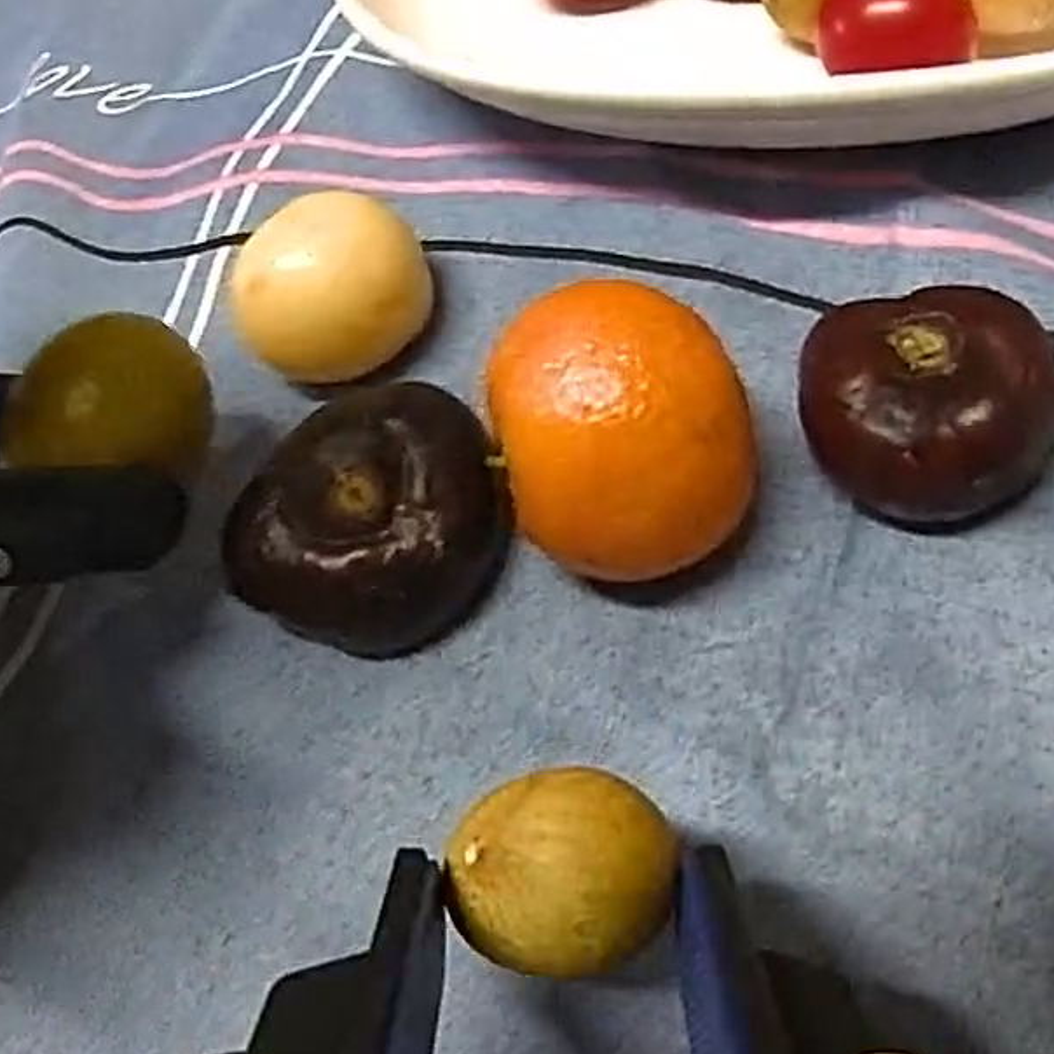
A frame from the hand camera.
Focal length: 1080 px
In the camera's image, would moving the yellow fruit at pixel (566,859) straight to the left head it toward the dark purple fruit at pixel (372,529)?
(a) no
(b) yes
b

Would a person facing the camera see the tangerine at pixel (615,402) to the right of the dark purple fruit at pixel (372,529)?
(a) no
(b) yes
a

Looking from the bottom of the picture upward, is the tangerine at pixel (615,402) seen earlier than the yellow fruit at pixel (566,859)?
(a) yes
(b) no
b

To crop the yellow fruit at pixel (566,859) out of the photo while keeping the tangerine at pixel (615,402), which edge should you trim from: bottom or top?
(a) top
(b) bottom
b

